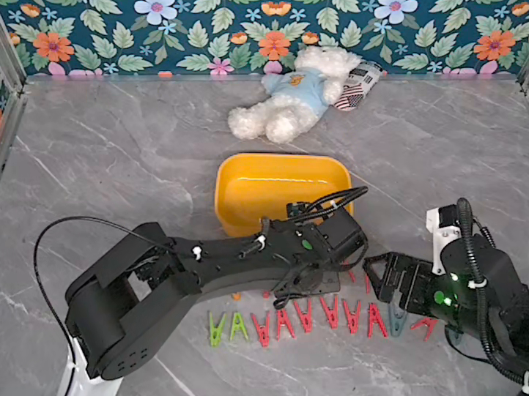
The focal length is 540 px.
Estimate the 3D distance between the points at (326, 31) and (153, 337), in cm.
83.2
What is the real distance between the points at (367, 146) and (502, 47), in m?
0.399
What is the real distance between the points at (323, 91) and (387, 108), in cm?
19.8
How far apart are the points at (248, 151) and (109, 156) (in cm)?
28.5
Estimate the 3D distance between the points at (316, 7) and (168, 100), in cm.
37.7
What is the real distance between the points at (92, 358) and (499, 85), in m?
1.069
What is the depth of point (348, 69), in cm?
113.4
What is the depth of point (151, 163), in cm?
108.6
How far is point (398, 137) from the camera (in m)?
1.133
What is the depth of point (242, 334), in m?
0.863
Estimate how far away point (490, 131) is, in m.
1.133
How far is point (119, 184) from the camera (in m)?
1.051
